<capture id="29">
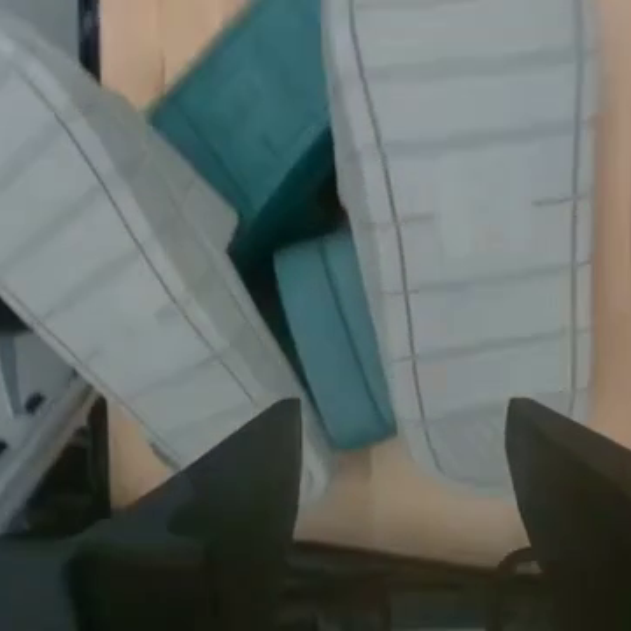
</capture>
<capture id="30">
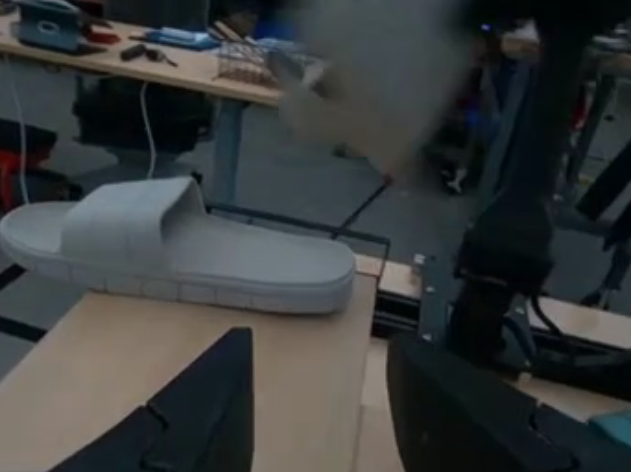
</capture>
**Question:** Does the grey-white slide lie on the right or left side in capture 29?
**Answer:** right

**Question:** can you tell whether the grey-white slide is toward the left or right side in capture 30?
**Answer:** left

